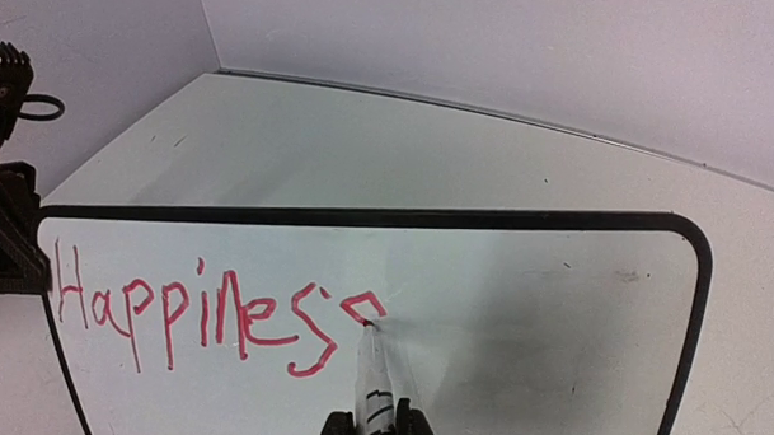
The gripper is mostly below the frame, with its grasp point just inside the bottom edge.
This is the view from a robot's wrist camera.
[INFO] axial distance tip to the red lettering seen at (219,316): 63 mm
[INFO] the marker seen at (373,406) fingertip range: 7 mm
[INFO] the red lettering seen at (219,316) lateral offset from jaws: left: 61 mm
